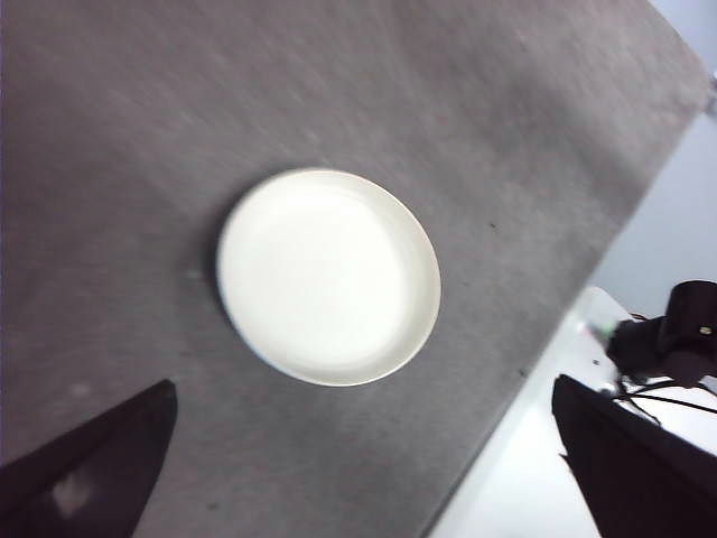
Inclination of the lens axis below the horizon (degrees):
66 degrees
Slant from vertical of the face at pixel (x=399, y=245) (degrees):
67 degrees
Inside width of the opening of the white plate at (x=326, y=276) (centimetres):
19.4 cm
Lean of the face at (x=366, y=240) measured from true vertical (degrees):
87 degrees
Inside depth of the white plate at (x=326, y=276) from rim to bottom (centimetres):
1.7 cm
